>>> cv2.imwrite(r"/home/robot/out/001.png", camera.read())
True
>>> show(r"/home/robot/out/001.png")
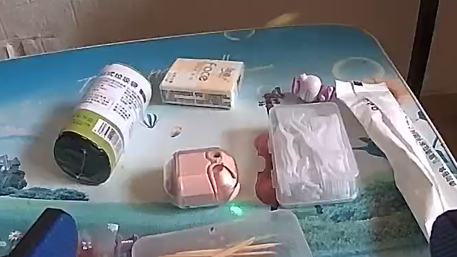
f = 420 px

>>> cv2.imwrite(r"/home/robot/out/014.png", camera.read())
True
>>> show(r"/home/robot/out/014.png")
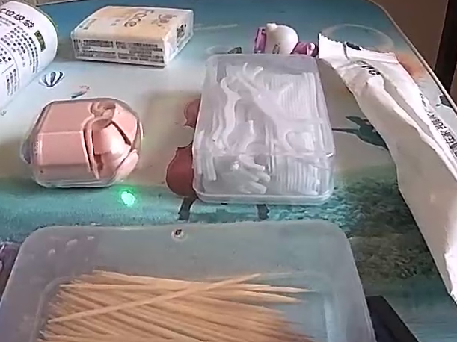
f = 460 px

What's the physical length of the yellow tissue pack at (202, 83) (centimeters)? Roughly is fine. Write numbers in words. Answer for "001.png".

seven centimetres

